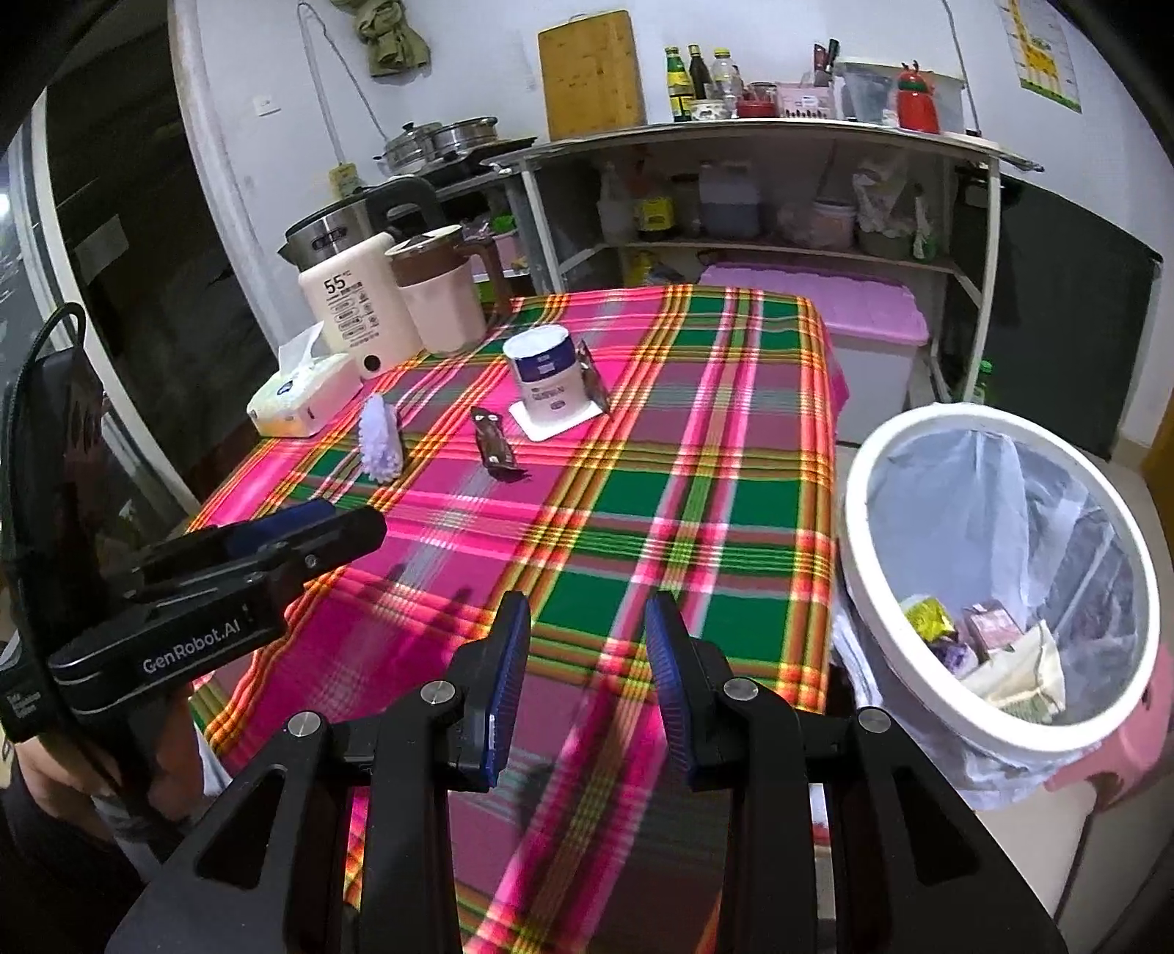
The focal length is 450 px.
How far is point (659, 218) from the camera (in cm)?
104.9
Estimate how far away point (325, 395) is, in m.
0.422
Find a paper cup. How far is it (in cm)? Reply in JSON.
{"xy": [544, 362], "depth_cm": 28.8}
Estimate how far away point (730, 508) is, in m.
0.229
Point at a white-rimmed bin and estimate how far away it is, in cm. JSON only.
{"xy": [968, 505], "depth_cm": 24.7}
